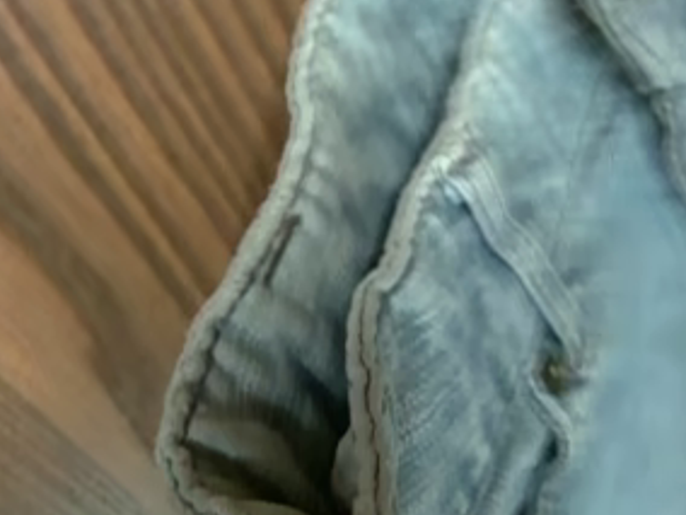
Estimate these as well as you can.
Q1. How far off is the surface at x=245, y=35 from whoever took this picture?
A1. 178 millimetres

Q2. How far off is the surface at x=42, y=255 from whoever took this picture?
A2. 182 millimetres

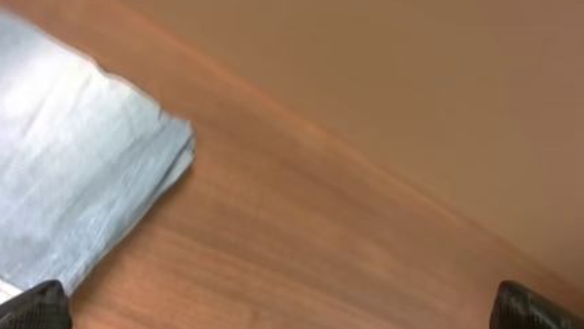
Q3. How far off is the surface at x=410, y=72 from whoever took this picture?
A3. 522 millimetres

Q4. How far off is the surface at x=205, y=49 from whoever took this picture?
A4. 563 millimetres

